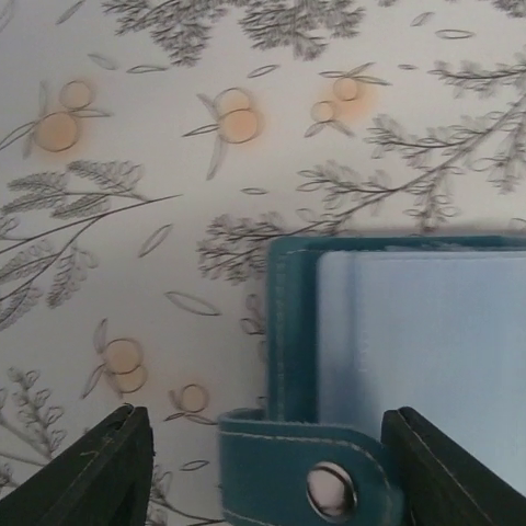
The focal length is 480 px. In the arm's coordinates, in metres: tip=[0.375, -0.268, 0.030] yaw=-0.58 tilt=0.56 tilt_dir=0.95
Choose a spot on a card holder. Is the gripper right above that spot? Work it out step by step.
Card holder: at (471, 328)
Going straight down, the gripper lands at: (268, 432)
Gap right in the picture ≈ 0.049 m
Gap up in the picture ≈ 0.020 m
Picture right, in the arm's axes = (cos(yaw), sin(yaw)) = (cos(-0.58), sin(-0.58)) = (0.836, -0.548)
Picture up, in the arm's axes = (-sin(yaw), cos(yaw)) = (0.548, 0.836)
Move = gap right × picture right + gap up × picture up = 0.049 × (0.836, -0.548) + 0.020 × (0.548, 0.836) = (0.052, -0.010) m
Target = tip + move = (0.375, -0.268) + (0.052, -0.010) = (0.427, -0.278) m
Distance to move = √(0.052² + (-0.010)²) = 0.053 m
Lined up (within 0.02 m)? 0.053 ≥ 0.02, so no
